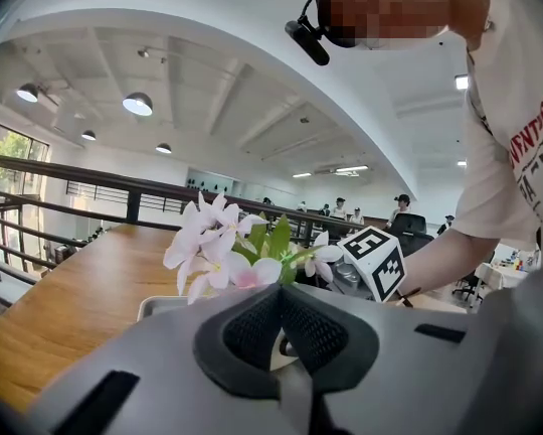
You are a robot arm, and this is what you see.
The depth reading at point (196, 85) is 3.00 m.
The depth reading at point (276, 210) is 1.09 m.
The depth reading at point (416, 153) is 3.18 m.
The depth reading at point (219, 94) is 3.38 m.
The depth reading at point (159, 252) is 0.45 m.
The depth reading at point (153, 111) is 3.91 m.
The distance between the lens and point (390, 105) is 2.08 m.
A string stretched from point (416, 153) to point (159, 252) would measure 5.79 m.
